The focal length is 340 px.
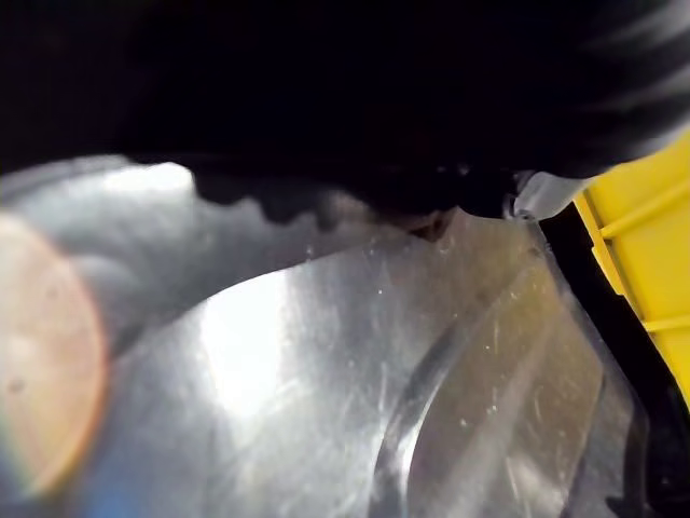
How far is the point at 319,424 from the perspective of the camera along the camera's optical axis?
0.087 meters

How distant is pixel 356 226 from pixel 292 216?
0.021 meters

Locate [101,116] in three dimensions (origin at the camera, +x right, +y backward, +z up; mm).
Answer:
(-51, -68, 33)

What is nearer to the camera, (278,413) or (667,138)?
(667,138)

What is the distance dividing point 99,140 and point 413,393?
0.103 meters

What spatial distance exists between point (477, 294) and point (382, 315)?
0.165ft

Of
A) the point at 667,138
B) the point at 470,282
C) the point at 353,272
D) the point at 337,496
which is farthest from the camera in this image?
the point at 470,282

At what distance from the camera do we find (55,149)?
6.7cm

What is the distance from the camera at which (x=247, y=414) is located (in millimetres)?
79

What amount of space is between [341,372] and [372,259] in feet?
0.121

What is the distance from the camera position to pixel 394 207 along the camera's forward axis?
115 millimetres

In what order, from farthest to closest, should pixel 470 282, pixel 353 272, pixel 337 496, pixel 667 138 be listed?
pixel 470 282
pixel 353 272
pixel 337 496
pixel 667 138

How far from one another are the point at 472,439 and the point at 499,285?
0.216ft

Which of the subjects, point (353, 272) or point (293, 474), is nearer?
point (293, 474)

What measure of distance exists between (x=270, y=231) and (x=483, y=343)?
0.091 m

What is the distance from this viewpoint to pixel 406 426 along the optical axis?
3.91 inches

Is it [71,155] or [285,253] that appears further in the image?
[285,253]

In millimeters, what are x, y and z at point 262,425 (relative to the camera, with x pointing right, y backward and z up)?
(-21, -80, -35)

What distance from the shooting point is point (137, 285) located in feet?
0.243

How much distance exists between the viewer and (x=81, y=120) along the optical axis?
6.7cm

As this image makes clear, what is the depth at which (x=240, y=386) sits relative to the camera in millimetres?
81

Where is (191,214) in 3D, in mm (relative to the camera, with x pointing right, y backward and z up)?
(-39, -83, 16)

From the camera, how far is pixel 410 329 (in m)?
0.112
